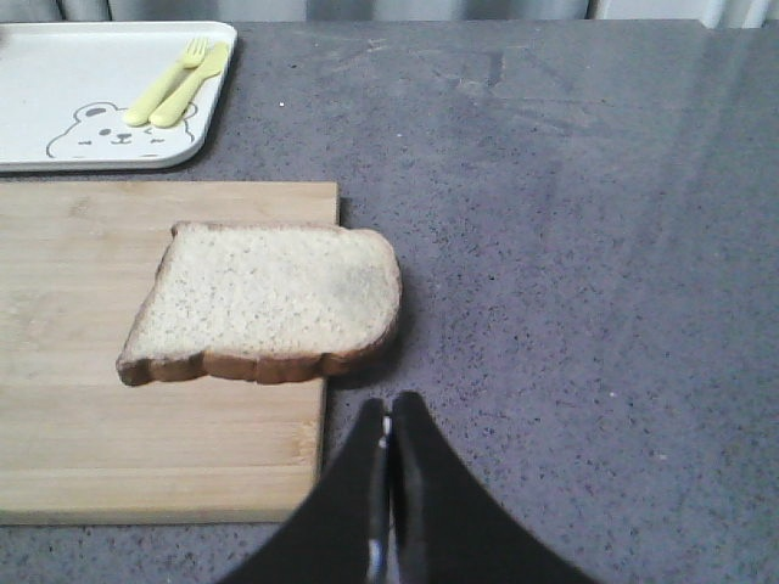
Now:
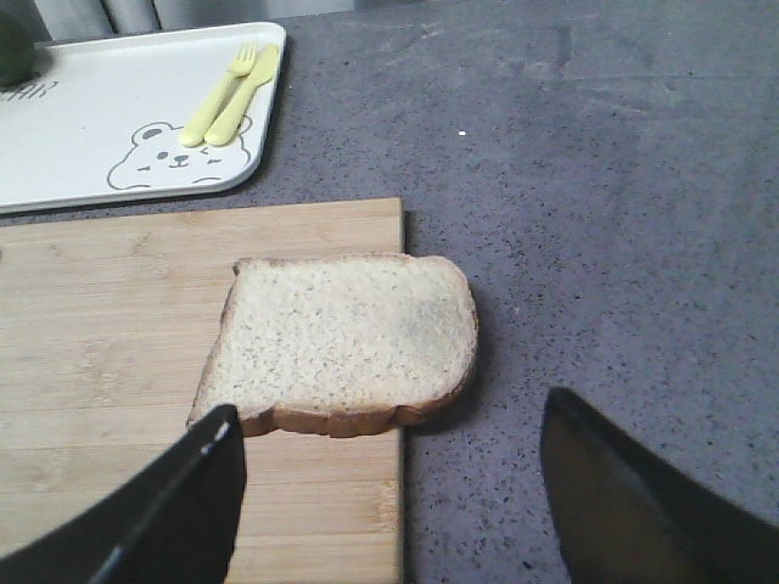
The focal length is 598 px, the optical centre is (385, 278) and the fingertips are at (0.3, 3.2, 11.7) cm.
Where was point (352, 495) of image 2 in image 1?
[274, 433]
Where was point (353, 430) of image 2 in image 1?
[280, 375]
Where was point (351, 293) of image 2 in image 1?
[285, 257]
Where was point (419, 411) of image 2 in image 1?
[343, 360]
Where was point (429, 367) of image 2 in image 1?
[354, 322]
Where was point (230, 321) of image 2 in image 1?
[165, 275]
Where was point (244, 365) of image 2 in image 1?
[176, 314]
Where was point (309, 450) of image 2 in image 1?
[236, 395]
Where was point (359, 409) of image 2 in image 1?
[287, 355]
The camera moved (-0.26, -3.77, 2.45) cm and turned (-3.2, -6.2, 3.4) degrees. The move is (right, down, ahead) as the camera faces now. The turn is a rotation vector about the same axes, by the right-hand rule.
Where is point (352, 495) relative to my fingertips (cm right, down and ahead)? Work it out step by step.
Match in image 1: (274, 433)
Lens distortion: small
With the camera's turn undone = (274, 433) rotated by (3.2, 6.2, -3.4) degrees = (349, 400)
Disparity in y = 400 - 495 = -95 px
Pixels from centre = 400 - 278 = 122 px
Depth = (focal length × move down - pixels from centre × move ahead) / disparity = (598 × (-3.77) - 122 × 2.45) / (-95) = (-2254.46 - 298.9) / (-95) = -2553.36 / (-95) = 26.9 cm
Right of the camera = (x - centre x) × depth / focal length = (352 - 385) × 26.9 / 598 = -1.5 cm
Down from the camera = (y - centre y) × depth / focal length = (495 - 278) × 26.9 / 598 = 9.8 cm
From the fingertips = (right, down, depth) - fingertips = (-1.5, 9.8, 26.9) - (0.3, 3.2, 11.7) = (-1.8, 6.6, 15.2) cm
Is that point where the fingertips would close? no
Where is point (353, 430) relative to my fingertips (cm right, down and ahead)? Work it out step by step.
Match in image 1: (280, 375)
Lens distortion: small
With the camera's turn undone = (280, 375) rotated by (3.2, 6.2, -3.4) degrees = (351, 344)
Disparity in y = 344 - 430 = -86 px
Pixels from centre = 344 - 278 = 66 px
Depth = (focal length × move down - pixels from centre × move ahead) / disparity = (598 × (-3.77) - 66 × 2.45) / (-86) = (-2254.46 - 161.7) / (-86) = -2416.16 / (-86) = 28.1 cm
Right of the camera = (x - centre x) × depth / focal length = (353 - 385) × 28.1 / 598 = -1.5 cm
Down from the camera = (y - centre y) × depth / focal length = (430 - 278) × 28.1 / 598 = 7.1 cm
From the fingertips = (right, down, depth) - fingertips = (-1.5, 7.1, 28.1) - (0.3, 3.2, 11.7) = (-1.8, 3.9, 16.4) cm
Is that point where the fingertips would close? no
